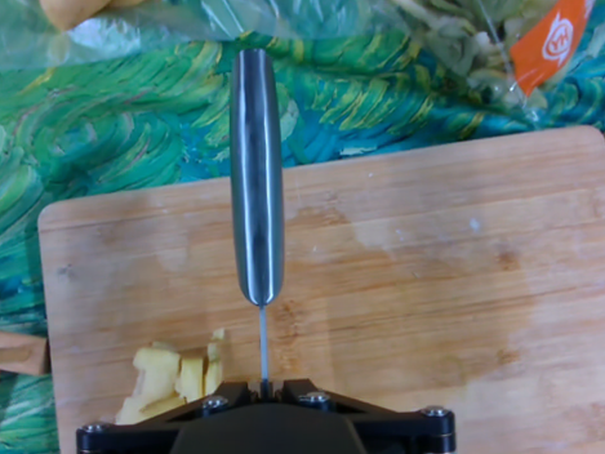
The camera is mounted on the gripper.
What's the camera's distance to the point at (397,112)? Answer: 349 millimetres
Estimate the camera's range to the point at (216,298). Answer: 325 millimetres
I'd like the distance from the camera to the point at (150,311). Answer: 324 millimetres
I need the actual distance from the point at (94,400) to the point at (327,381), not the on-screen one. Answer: 129 millimetres
